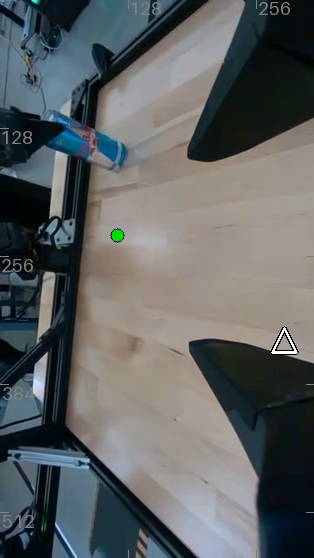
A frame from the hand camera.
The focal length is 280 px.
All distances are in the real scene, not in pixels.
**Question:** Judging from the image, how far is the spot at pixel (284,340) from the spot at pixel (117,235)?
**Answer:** 32.5 centimeters

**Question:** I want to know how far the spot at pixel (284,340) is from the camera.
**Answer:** 27.8 centimeters

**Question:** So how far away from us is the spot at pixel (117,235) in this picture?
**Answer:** 49.8 centimeters

